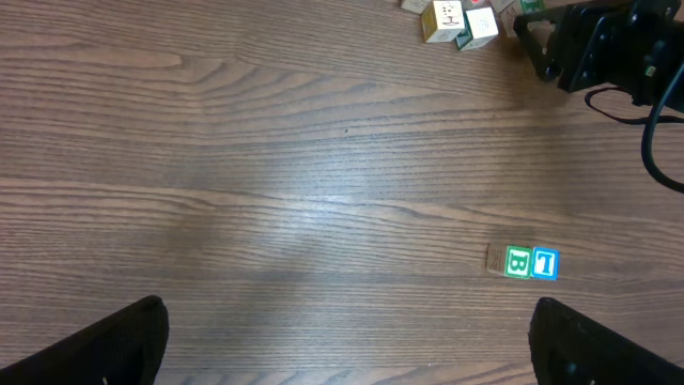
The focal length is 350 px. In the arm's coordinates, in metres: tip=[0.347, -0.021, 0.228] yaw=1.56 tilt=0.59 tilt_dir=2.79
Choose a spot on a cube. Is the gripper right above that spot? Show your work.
Cube: at (442, 20)
Spot straight below the gripper: (286, 251)
Offset right in the picture ~ 0.144 m
Offset up in the picture ~ 0.229 m
Picture right, in the arm's axes = (cos(yaw), sin(yaw)) = (cos(1.56), sin(1.56)) = (0.011, 1.000)
Picture up, in the arm's axes = (-sin(yaw), cos(yaw)) = (-1.000, 0.011)
Move = offset right * picture right + offset up * picture up = 0.144 * (0.011, 1.000) + 0.229 * (-1.000, 0.011) = (-0.227, 0.147) m
New position = tip + move = (0.347, -0.021) + (-0.227, 0.147) = (0.120, 0.126) m
Length of the move = sqrt((-0.227)**2 + 0.147**2) = 0.270 m
Lined up (within 0.02 m)? 0.270 >= 0.02, so no
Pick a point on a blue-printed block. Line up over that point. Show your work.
Blue-printed block: at (547, 257)
Spot straight below the gripper: (286, 251)
Offset right in the picture ~ 0.256 m
Offset up in the picture ~ -0.003 m
Picture right, in the arm's axes = (cos(yaw), sin(yaw)) = (cos(1.56), sin(1.56)) = (0.011, 1.000)
Picture up, in the arm's axes = (-sin(yaw), cos(yaw)) = (-1.000, 0.011)
Move = offset right * picture right + offset up * picture up = 0.256 * (0.011, 1.000) + (-0.003) * (-1.000, 0.011) = (0.006, 0.256) m
New position = tip + move = (0.347, -0.021) + (0.006, 0.256) = (0.353, 0.235) m
Length of the move = sqrt(0.006**2 + 0.256**2) = 0.256 m
Already lined up (within 0.02 m)? 0.256 >= 0.02, so no
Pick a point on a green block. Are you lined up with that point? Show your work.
Green block: at (518, 255)
Spot straight below the gripper: (286, 251)
Offset right in the picture ~ 0.223 m
Offset up in the picture ~ -0.002 m
Picture right, in the arm's axes = (cos(yaw), sin(yaw)) = (cos(1.56), sin(1.56)) = (0.011, 1.000)
Picture up, in the arm's axes = (-sin(yaw), cos(yaw)) = (-1.000, 0.011)
Move = offset right * picture right + offset up * picture up = 0.223 * (0.011, 1.000) + (-0.002) * (-1.000, 0.011) = (0.004, 0.223) m
New position = tip + move = (0.347, -0.021) + (0.004, 0.223) = (0.351, 0.202) m
Length of the move = sqrt(0.004**2 + 0.223**2) = 0.223 m
Lined up (within 0.02 m)? 0.223 >= 0.02, so no
